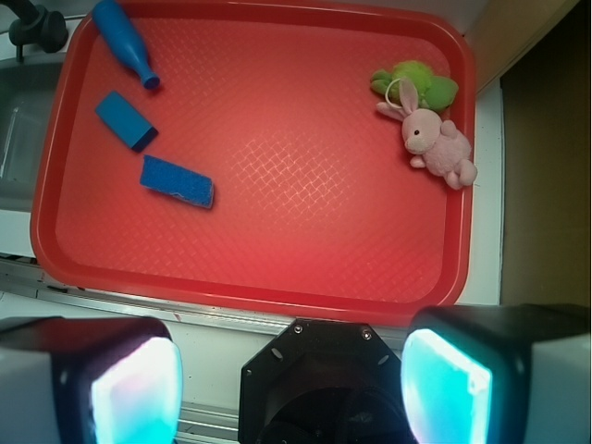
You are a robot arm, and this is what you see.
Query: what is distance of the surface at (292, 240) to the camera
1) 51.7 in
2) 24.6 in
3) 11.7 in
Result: 3) 11.7 in
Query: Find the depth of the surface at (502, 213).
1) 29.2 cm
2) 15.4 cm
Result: 1) 29.2 cm
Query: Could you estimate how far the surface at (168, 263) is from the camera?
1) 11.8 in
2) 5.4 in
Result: 1) 11.8 in
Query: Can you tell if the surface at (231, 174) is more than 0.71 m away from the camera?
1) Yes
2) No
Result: 2) No
